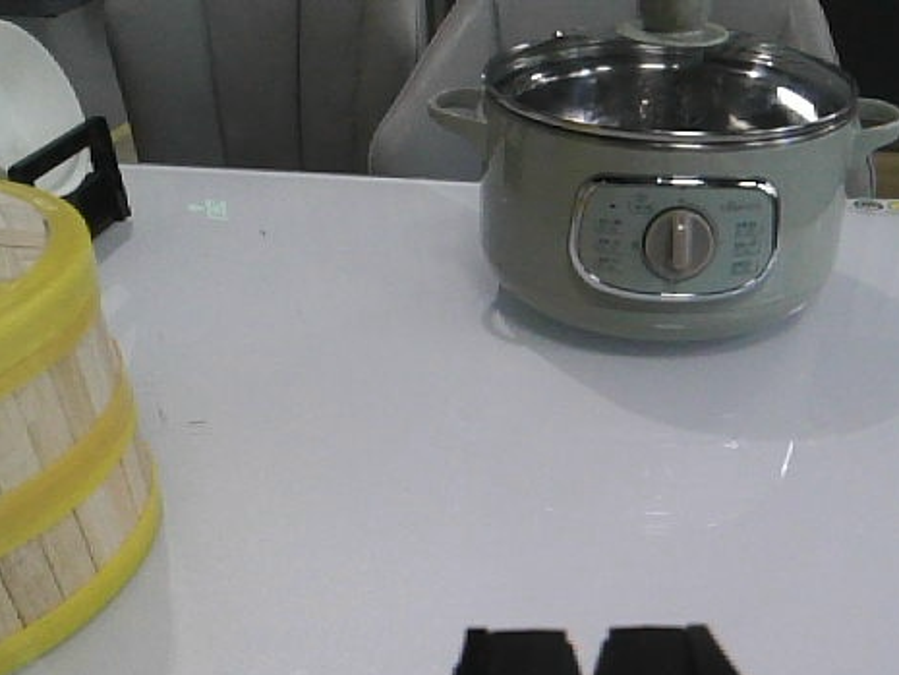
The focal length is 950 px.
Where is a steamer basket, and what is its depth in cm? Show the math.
Position in the image: (62, 482)
Edges: (62, 202), (62, 639)
Span in pixels = 639 - 202 = 437 px
Actual span: about 18.8 cm
Depth = focal length * actual span / span in pixels = 950 * 18.8 / 437 = 40.9 cm
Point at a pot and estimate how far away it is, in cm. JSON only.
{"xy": [664, 182], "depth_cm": 52.8}
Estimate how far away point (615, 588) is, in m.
0.427
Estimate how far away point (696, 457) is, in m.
0.515
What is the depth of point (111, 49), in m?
1.377
